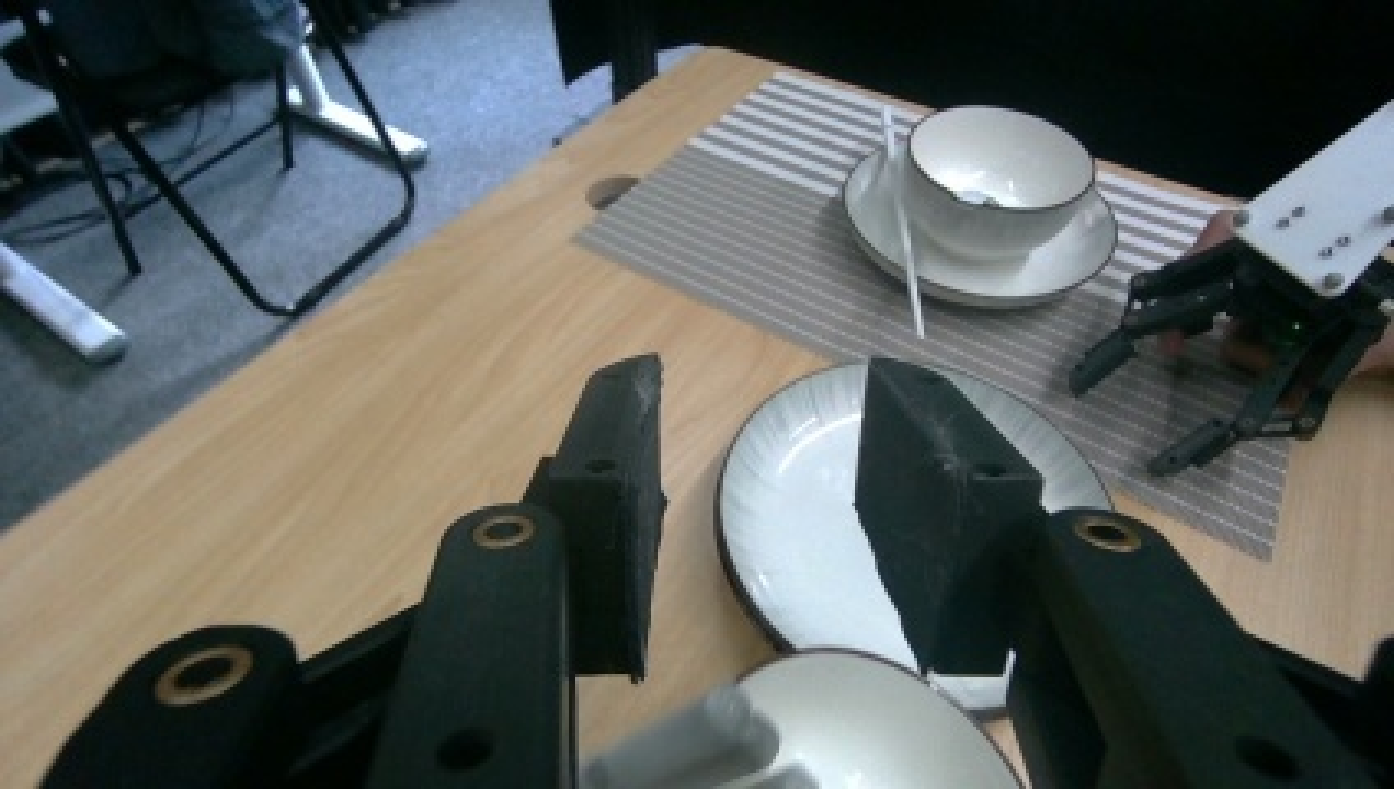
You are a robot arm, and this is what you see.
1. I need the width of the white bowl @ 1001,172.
About 11.7 cm
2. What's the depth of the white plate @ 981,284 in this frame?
About 46.3 cm
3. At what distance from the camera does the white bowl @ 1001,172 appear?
About 48.4 cm
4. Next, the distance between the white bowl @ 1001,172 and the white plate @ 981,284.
About 8.5 cm
